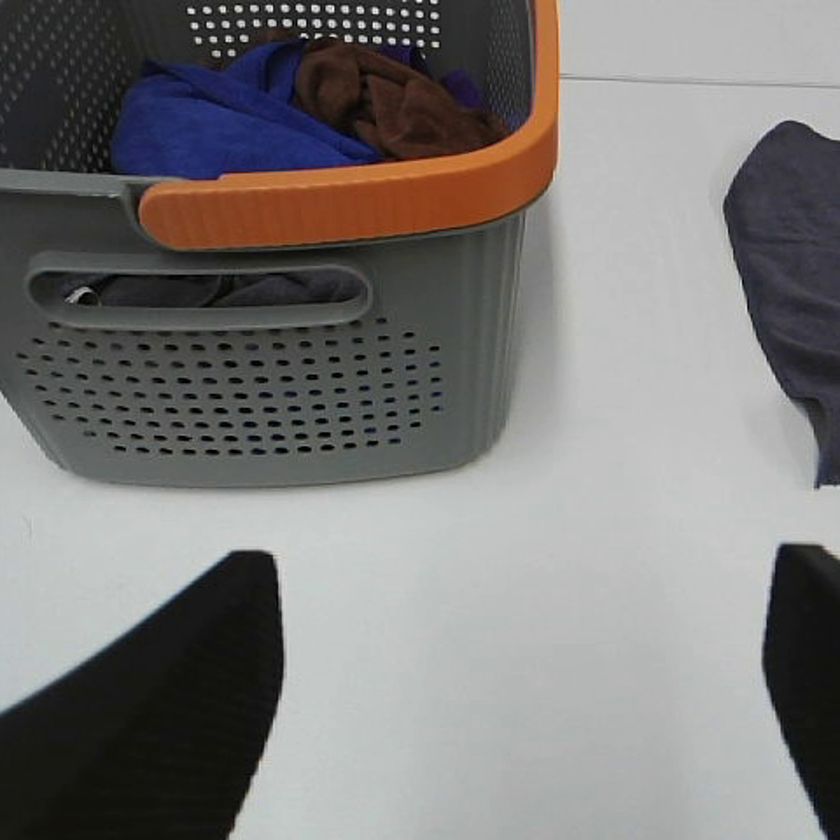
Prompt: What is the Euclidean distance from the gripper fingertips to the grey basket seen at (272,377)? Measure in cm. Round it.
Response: 26

